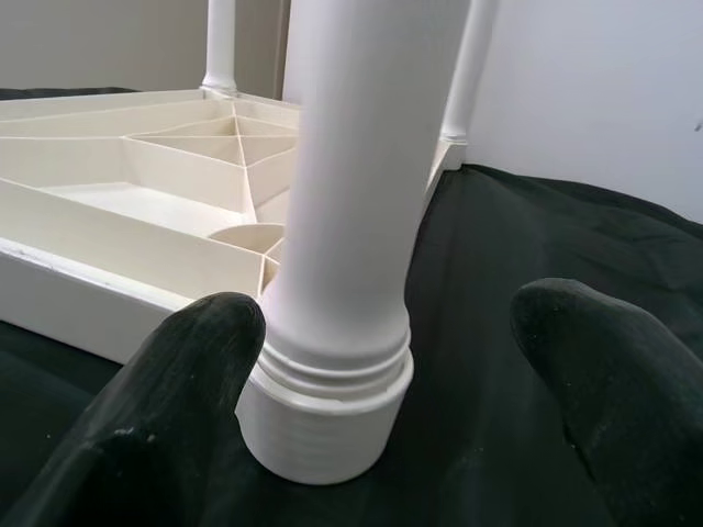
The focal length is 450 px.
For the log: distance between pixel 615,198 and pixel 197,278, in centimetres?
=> They're about 47.2 cm apart.
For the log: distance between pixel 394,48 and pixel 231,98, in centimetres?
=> They're about 52.9 cm apart.
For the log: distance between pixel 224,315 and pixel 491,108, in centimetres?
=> They're about 52.9 cm apart.
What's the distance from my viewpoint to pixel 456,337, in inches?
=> 8.1 in, roughly.
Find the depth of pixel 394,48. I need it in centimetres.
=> That's 9.1 cm.
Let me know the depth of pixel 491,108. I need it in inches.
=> Pixel 491,108 sits about 21.2 in away.
